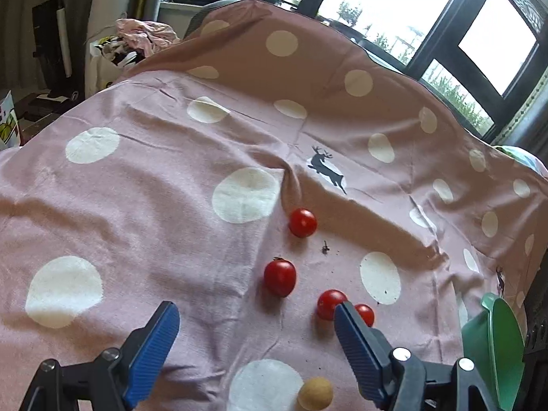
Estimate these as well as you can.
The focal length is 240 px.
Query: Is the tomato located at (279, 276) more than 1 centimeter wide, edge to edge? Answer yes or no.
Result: Yes.
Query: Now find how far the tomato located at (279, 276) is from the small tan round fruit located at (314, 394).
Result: 9.6 centimeters.
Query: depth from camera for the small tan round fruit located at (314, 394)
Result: 14.1 centimeters.
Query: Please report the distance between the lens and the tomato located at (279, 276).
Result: 19.5 centimeters.
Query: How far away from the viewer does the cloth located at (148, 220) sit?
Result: 20.2 centimeters.
